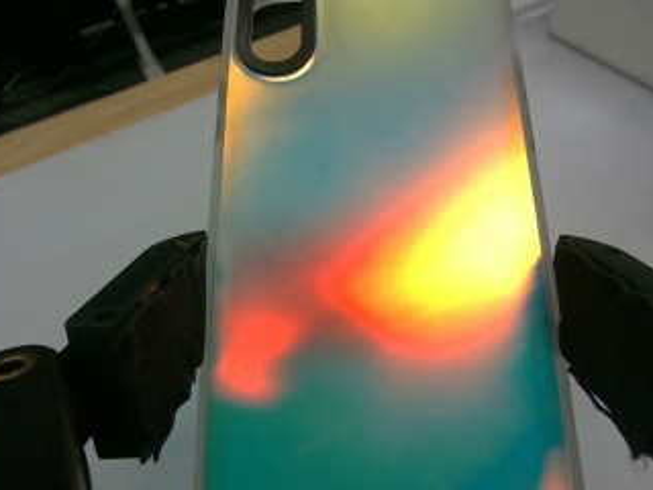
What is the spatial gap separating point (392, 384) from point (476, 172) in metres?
0.046

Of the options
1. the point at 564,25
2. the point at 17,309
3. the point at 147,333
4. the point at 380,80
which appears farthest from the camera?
the point at 564,25

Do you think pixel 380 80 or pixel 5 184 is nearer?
pixel 380 80

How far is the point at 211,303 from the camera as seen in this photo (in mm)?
89

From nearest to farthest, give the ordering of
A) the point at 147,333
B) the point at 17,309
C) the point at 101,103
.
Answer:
the point at 147,333
the point at 17,309
the point at 101,103

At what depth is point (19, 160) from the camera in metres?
0.393

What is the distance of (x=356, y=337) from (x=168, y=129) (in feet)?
1.106

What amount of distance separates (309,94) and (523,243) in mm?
55

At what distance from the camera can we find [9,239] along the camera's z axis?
30.9 cm

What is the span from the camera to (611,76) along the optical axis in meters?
0.358

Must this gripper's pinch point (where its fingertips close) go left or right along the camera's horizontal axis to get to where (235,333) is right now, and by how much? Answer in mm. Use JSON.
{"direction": "left", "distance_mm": 31}

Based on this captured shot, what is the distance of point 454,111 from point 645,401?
65 mm

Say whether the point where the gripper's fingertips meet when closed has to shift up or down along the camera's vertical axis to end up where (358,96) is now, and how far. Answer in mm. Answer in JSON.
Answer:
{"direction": "up", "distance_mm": 40}

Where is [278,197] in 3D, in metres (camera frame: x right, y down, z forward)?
(-0.010, -0.010, 0.093)

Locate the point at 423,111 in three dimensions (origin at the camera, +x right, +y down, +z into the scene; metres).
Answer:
(0.021, -0.029, 0.096)

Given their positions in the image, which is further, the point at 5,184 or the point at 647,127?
the point at 5,184

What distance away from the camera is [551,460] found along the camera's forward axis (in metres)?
0.079

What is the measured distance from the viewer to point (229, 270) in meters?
0.090

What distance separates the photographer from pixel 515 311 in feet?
0.280

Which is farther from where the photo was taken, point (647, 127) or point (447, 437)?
point (647, 127)

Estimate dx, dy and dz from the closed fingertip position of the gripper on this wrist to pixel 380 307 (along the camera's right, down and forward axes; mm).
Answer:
(-2, 5, -26)

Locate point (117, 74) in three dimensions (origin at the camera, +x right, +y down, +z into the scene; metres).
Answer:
(-0.787, -0.642, 1.684)

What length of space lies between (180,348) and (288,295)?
2.2 cm

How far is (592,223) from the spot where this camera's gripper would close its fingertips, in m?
0.218

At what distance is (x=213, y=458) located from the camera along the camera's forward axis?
0.082m

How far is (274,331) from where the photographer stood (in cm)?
8.7

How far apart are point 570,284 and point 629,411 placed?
0.024 m
